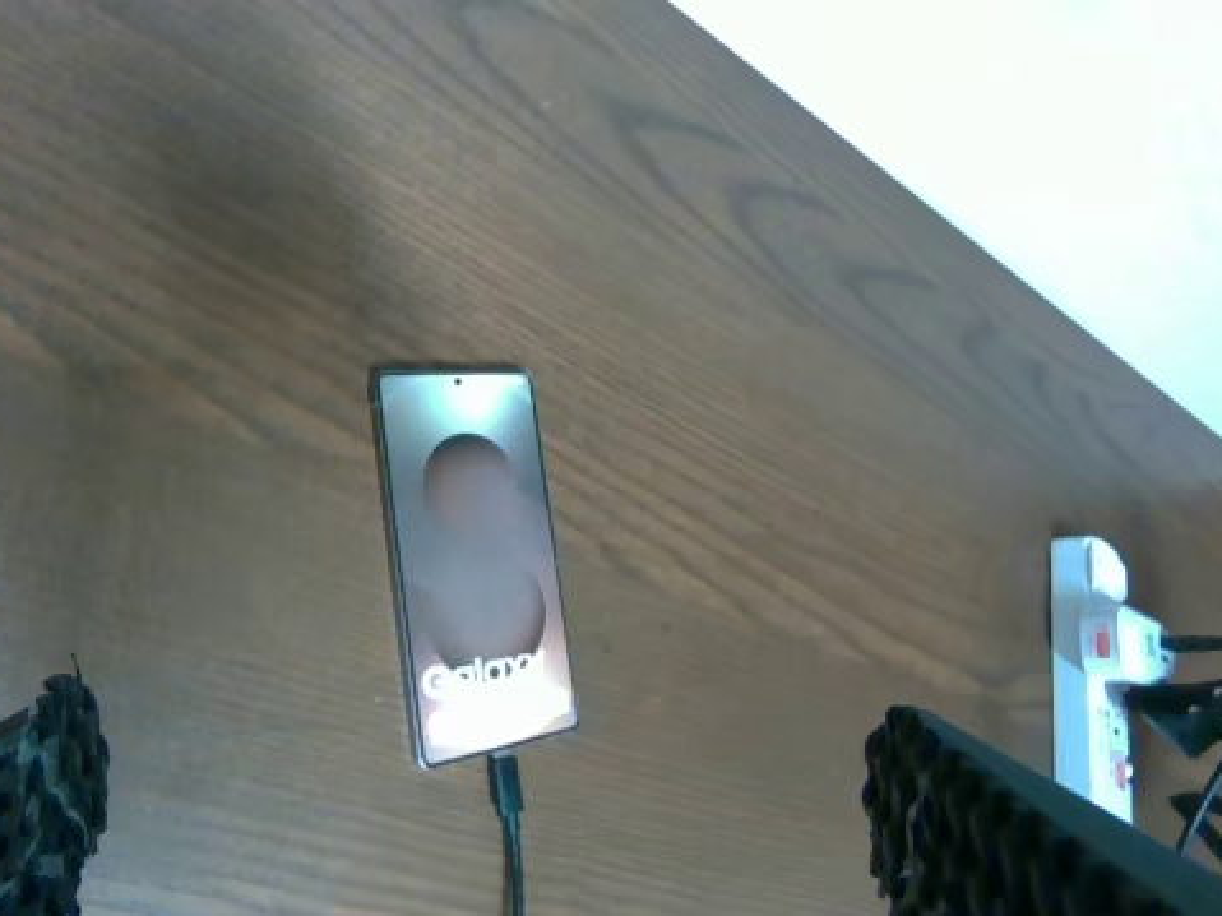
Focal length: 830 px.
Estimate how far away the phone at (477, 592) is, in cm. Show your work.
Real span: about 16.2 cm
Opposite edges: (451, 367), (496, 747)
Span in the image = sqrt((496 - 451)^2 + (747 - 367)^2) = 383 px
Distance = focal length * real span / span in the image = 830 * 16.2 / 383 = 35.1 cm
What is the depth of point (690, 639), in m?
0.418
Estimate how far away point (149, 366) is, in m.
0.307
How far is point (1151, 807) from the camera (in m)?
0.629
